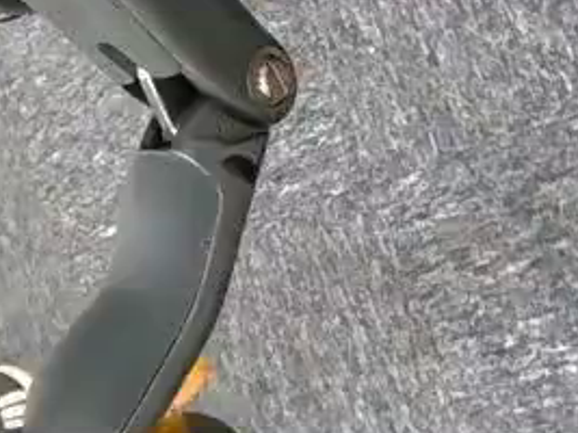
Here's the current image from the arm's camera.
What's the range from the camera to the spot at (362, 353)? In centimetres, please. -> 83.7
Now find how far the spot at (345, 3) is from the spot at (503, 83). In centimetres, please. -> 15.7
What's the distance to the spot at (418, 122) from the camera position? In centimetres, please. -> 73.8
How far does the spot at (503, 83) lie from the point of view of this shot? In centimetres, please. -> 68.1
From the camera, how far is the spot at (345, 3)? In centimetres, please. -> 76.1
